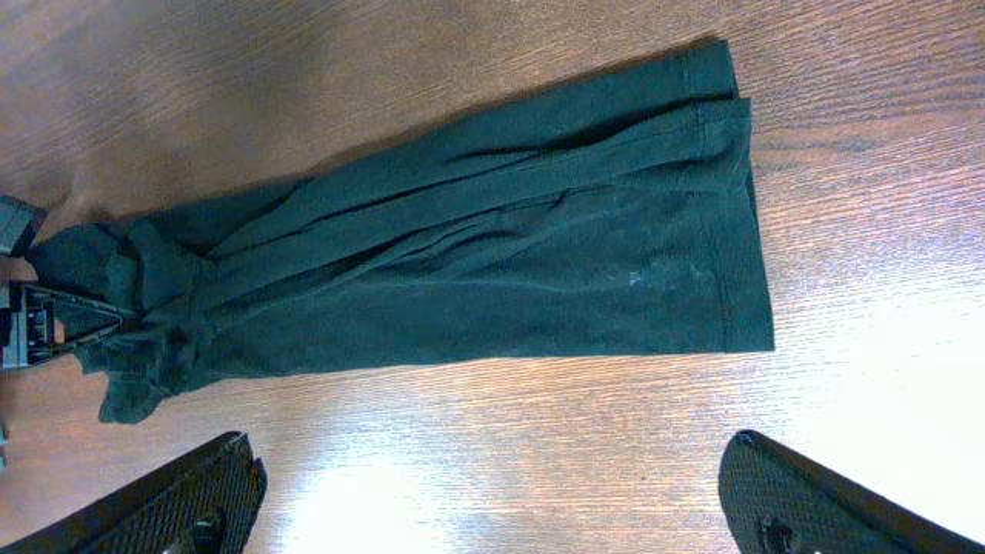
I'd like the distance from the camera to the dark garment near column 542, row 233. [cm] The dark garment near column 542, row 233 sits about 29.7 centimetres away.
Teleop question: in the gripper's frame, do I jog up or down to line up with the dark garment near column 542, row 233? It's down in the gripper's frame.
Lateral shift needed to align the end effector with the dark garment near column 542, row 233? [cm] Looks like 3.1 centimetres to the right.
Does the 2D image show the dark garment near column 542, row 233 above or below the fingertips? The dark garment near column 542, row 233 appears above the fingertips in the 2D image.
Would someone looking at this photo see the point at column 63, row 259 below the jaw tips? No.
